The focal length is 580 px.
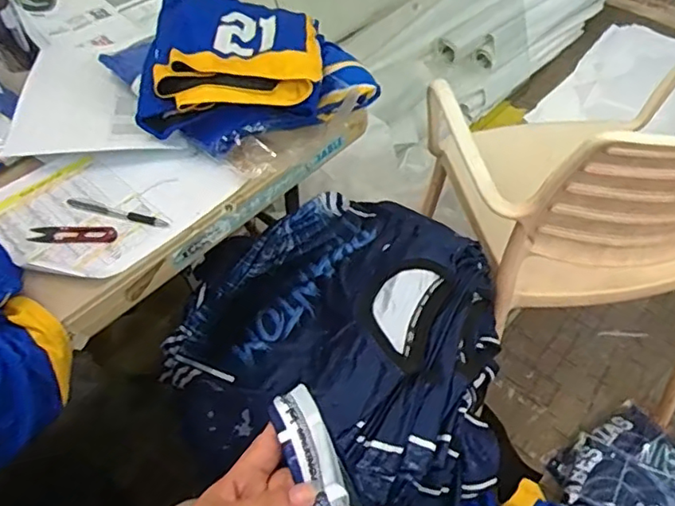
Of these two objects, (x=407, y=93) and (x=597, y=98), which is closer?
(x=407, y=93)

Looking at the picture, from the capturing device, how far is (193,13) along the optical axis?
0.799 metres

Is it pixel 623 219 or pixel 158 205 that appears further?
pixel 623 219

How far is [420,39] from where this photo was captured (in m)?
1.798

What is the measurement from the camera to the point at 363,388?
0.726m

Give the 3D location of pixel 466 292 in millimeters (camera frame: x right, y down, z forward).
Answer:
(187, 57, 838)

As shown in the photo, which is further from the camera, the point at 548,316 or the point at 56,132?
the point at 548,316

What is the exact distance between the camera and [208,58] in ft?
2.324

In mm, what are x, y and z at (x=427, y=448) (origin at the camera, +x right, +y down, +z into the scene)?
(110, 239, 709)

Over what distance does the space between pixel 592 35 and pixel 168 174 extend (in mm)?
1956

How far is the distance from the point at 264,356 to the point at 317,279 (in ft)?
0.505

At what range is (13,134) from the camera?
2.468ft

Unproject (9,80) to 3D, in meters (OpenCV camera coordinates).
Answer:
(-0.465, -0.245, 0.824)

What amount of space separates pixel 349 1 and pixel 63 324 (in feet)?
4.436

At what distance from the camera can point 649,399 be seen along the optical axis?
1313mm

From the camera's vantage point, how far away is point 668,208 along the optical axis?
0.806m

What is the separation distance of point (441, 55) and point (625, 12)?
105.7 cm

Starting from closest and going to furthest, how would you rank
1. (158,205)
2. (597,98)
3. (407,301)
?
(158,205) < (407,301) < (597,98)

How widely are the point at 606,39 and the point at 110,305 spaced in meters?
2.080

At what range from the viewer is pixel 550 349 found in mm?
1374

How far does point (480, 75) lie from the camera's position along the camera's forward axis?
182.9 cm

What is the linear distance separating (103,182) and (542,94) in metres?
1.700

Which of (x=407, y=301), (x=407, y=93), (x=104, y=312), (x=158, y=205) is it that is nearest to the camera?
(x=104, y=312)
